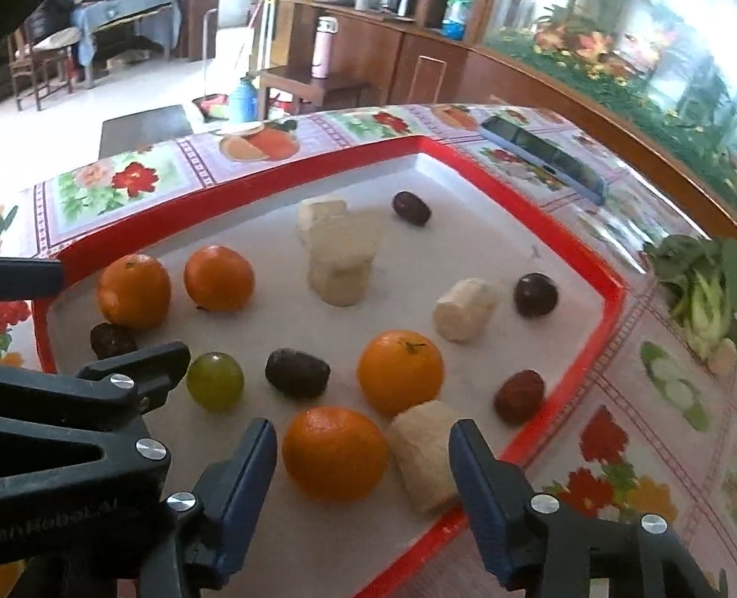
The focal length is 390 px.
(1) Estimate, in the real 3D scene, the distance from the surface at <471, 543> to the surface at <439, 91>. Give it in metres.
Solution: approximately 1.499 metres
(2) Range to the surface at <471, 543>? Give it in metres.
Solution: approximately 0.132 metres
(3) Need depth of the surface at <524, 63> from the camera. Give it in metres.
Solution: approximately 1.093 metres
